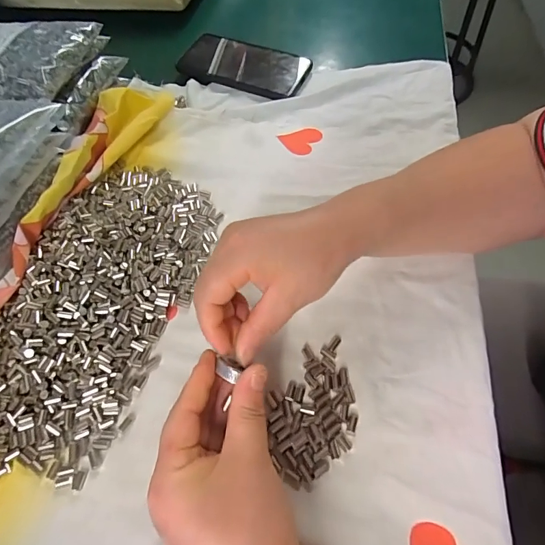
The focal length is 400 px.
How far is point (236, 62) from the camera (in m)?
0.496
